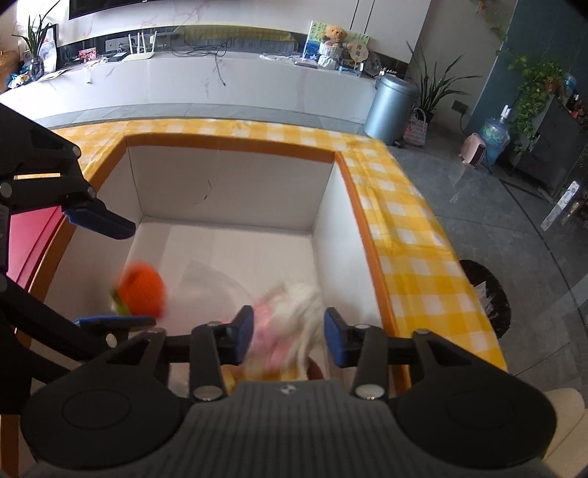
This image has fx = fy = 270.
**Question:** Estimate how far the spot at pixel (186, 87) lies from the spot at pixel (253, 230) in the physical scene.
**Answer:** 1.46 meters

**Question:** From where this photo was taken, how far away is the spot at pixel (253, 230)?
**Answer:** 0.30 meters

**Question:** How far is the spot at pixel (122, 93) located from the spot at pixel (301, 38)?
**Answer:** 1.15 meters

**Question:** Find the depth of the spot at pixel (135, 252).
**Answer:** 0.26 meters

